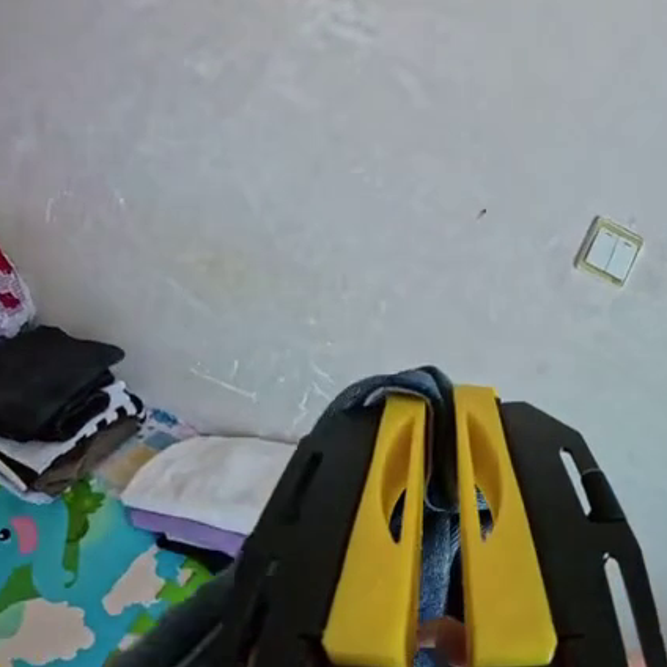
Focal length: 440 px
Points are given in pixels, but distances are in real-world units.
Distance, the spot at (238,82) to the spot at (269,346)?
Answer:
roughly 0.569 metres
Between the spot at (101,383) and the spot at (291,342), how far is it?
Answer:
roughly 0.425 metres
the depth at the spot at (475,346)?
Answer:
roughly 0.864 metres
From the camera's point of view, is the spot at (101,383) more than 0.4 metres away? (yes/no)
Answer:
yes
